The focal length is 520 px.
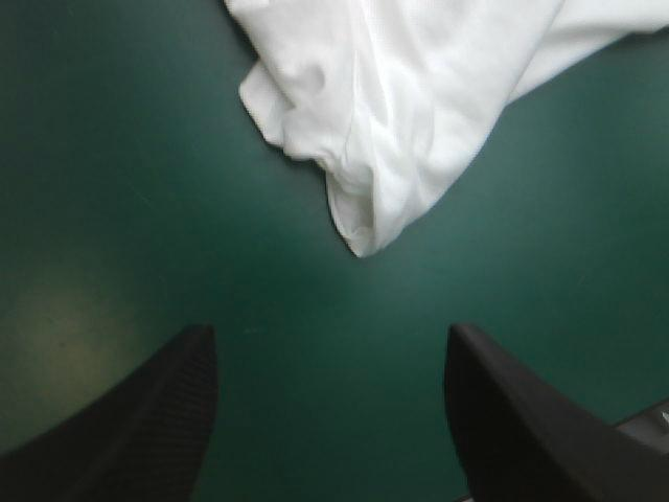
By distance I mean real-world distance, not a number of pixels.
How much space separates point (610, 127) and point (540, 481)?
258 mm

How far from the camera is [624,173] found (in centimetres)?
28.1

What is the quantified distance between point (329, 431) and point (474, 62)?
20.3 centimetres

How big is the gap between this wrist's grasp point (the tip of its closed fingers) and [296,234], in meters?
0.146

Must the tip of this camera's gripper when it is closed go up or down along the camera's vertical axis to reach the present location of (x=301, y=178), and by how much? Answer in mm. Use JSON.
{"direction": "up", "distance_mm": 55}

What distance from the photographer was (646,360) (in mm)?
281

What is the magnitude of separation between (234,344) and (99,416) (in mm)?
183

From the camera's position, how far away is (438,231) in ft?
0.885

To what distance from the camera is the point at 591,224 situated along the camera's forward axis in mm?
279

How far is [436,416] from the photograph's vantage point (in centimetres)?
26.9

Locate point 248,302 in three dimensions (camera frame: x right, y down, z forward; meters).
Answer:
(-0.041, 0.039, 0.259)

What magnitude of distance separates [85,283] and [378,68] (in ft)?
0.590

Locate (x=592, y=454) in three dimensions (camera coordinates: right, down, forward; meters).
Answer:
(0.034, 0.030, 0.069)

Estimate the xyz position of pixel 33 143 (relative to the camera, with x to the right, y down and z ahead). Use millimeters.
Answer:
(-141, -39, 249)

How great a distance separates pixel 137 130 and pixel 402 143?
131 millimetres

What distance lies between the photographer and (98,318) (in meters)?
0.251

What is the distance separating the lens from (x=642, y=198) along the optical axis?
0.282 meters

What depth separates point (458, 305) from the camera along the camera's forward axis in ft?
0.888

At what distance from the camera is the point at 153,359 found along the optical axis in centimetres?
9.8

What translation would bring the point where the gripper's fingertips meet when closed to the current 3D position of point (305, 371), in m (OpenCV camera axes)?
(-0.014, 0.043, 0.142)

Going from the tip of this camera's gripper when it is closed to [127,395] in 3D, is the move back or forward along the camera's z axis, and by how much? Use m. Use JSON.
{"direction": "back", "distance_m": 0.035}

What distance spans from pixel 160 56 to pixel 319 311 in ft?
0.489
